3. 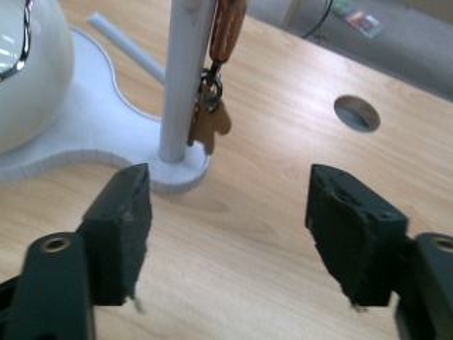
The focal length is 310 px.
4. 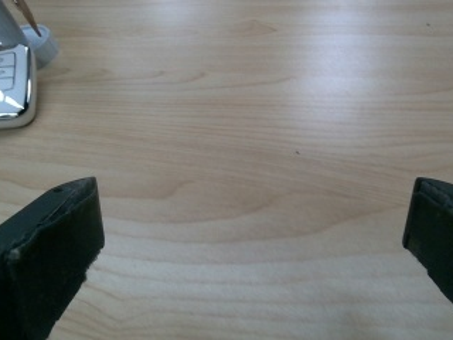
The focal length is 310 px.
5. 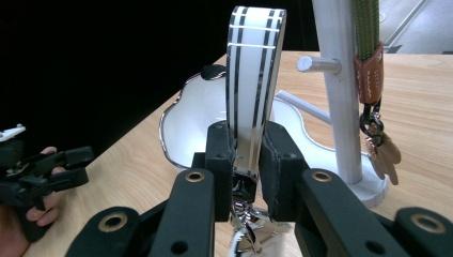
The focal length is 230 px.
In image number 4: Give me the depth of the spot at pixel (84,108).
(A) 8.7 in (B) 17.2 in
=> (A)
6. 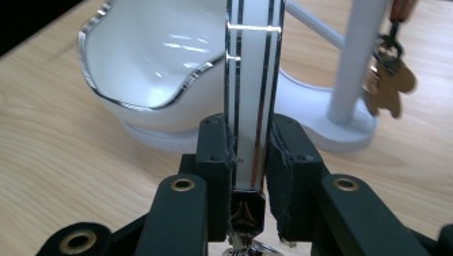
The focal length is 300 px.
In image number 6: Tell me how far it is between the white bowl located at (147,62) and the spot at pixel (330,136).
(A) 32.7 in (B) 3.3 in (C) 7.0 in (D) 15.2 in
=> (C)
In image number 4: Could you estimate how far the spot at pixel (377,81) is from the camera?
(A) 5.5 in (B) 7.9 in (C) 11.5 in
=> (B)
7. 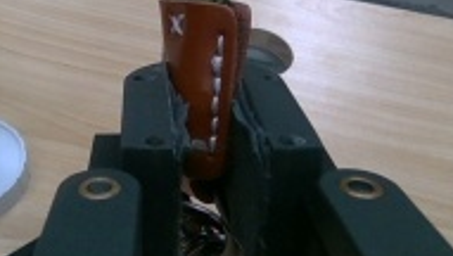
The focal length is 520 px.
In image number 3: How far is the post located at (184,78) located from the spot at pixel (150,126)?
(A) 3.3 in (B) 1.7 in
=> (A)
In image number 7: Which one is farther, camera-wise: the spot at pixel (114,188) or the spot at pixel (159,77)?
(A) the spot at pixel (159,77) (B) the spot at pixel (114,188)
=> (A)
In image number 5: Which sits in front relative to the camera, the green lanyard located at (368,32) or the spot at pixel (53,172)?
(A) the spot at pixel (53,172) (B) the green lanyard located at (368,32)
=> (B)
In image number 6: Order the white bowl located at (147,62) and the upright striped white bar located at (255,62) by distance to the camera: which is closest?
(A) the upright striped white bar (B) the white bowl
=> (A)
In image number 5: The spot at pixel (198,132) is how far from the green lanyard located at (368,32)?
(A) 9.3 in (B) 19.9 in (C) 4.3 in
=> (A)
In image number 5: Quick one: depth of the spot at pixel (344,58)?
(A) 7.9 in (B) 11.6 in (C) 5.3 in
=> (C)
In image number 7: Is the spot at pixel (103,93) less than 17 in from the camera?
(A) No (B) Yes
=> (B)
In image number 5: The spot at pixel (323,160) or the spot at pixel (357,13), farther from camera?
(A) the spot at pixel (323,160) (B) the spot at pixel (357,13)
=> (A)
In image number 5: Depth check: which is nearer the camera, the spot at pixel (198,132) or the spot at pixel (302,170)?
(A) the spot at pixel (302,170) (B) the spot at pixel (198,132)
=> (A)
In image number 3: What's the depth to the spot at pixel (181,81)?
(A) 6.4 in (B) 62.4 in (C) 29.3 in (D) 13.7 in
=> (A)
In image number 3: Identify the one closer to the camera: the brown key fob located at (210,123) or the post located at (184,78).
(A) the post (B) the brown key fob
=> (A)
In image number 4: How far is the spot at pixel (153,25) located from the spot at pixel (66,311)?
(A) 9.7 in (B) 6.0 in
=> (A)
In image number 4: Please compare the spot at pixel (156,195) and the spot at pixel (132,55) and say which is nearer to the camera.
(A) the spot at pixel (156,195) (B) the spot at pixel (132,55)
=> (A)
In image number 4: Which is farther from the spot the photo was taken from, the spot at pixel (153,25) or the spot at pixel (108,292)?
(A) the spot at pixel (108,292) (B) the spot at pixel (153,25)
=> (B)
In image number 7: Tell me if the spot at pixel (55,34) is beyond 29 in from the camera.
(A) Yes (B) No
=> (B)
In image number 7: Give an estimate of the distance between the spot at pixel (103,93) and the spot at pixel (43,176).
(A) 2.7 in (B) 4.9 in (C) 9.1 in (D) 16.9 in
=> (A)
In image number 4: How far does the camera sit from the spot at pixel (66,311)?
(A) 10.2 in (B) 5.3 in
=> (B)
